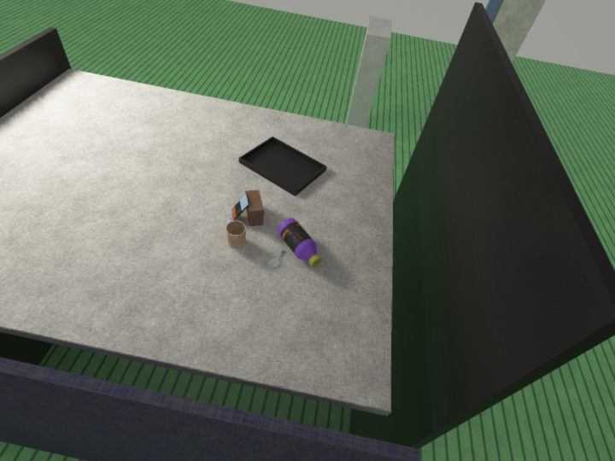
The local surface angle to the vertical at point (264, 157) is 90 deg.
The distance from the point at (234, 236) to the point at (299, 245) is 160 millimeters.
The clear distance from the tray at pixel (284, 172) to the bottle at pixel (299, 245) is 132 millimeters.
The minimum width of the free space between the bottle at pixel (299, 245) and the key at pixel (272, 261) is 15 millimeters.
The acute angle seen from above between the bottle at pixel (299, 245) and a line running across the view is 55 deg.
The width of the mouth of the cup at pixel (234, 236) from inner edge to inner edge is 46 millimeters.
